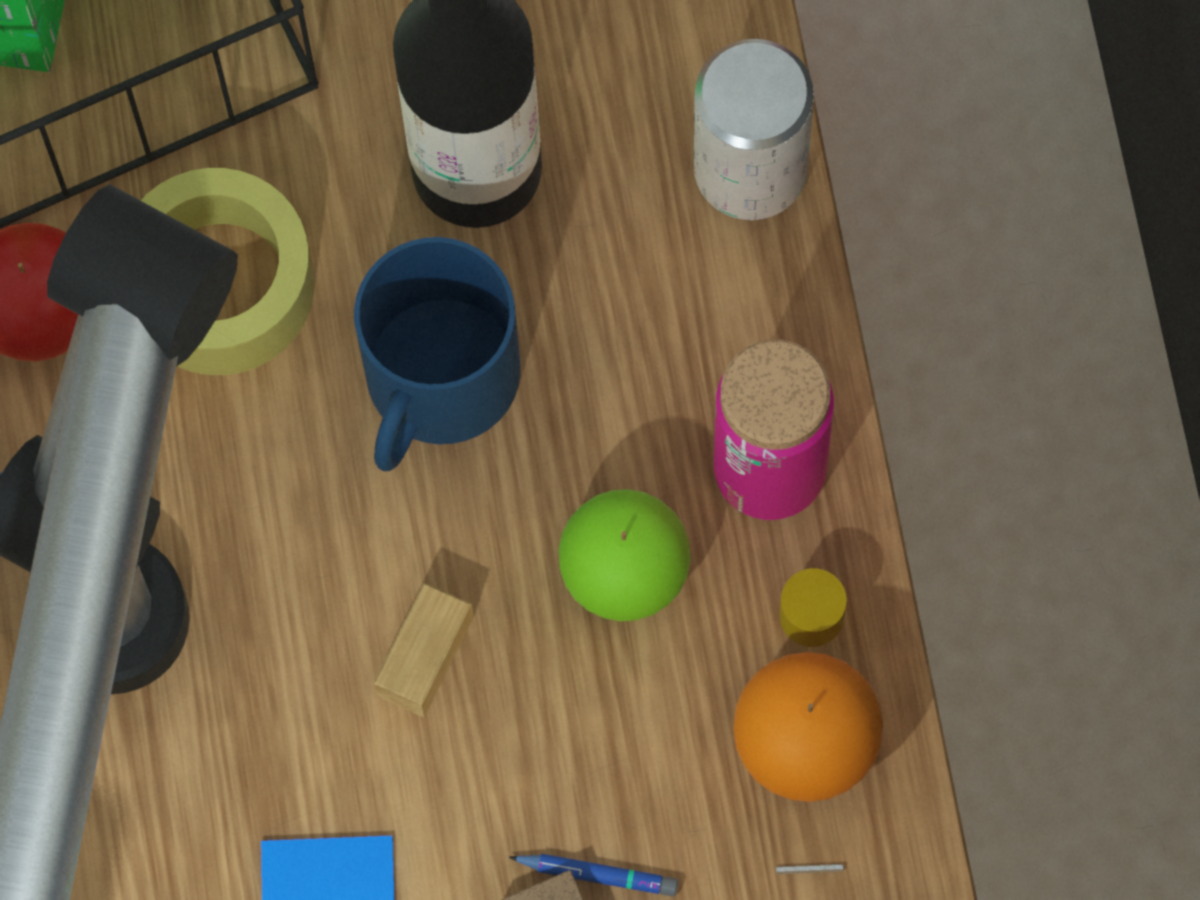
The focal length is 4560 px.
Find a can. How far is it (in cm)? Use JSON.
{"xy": [752, 128], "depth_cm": 252.2}
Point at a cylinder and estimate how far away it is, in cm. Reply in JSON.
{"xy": [812, 607], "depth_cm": 253.1}
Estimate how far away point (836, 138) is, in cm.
334.1
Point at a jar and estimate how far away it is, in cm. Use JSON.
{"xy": [772, 429], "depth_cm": 244.6}
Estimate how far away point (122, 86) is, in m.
2.54
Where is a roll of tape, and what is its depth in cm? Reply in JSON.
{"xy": [277, 227], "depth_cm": 258.8}
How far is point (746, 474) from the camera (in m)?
2.50
